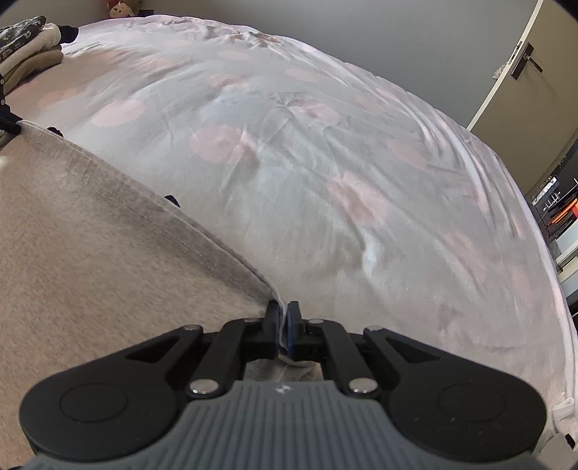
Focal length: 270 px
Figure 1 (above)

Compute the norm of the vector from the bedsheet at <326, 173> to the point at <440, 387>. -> 9.7 inches
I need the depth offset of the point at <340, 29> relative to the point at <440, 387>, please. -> 43.0 inches
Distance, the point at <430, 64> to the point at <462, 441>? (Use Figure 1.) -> 65.4 inches
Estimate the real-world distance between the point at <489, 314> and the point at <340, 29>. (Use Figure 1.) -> 61.8 inches
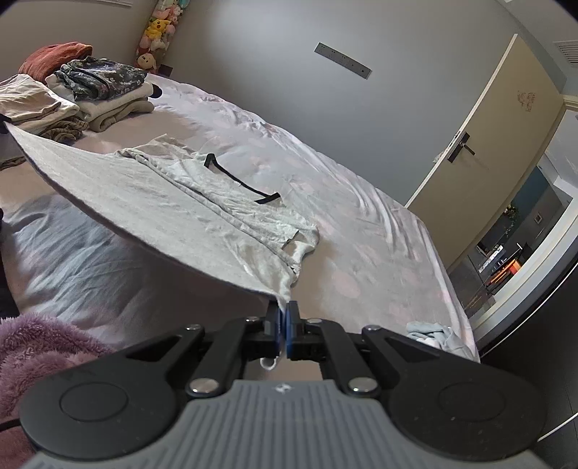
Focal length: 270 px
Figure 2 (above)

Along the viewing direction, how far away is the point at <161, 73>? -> 74.5 inches
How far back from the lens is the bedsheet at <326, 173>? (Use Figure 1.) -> 10.8 inches
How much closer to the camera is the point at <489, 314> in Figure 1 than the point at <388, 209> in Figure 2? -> 33.6 inches
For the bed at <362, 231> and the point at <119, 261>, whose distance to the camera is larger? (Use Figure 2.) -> the bed at <362, 231>
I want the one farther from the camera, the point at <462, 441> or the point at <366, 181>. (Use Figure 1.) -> the point at <366, 181>
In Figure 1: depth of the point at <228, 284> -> 6.0 inches
